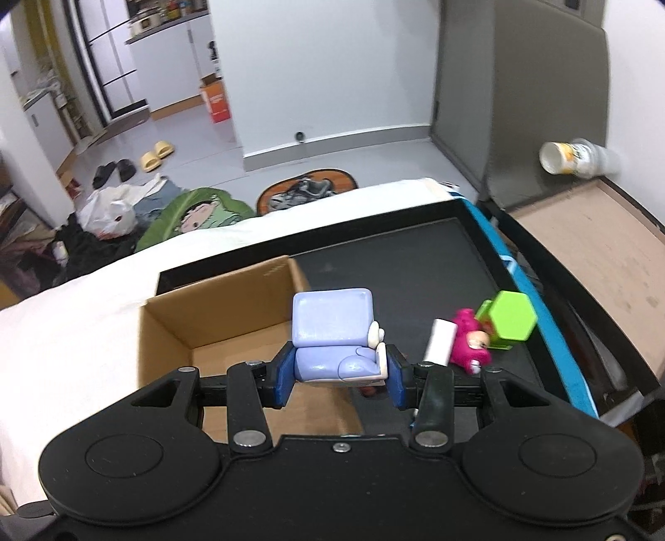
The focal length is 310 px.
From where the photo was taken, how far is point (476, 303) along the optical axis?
0.332m

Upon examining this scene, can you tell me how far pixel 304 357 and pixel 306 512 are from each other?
0.088m

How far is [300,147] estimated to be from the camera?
1.315 m

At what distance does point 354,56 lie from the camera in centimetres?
105.3

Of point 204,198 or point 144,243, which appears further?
point 204,198

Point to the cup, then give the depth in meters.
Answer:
[578, 156], 0.439 meters

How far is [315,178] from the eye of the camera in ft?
4.119

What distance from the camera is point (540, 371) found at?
27.2cm

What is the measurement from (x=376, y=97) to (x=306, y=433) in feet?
4.514

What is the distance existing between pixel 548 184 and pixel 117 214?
4.526 feet

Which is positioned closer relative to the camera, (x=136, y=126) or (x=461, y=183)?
(x=461, y=183)

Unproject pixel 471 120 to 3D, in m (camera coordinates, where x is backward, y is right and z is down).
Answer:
(-1.072, 0.533, -0.644)

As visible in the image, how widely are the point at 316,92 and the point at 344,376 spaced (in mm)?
1333

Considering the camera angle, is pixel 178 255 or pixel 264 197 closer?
pixel 178 255

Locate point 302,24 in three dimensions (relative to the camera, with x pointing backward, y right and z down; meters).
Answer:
(-0.900, -0.150, -0.981)

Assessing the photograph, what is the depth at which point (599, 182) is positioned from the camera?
1.681ft

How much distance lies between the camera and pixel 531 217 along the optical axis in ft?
1.464

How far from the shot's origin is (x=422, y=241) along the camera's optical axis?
388 millimetres
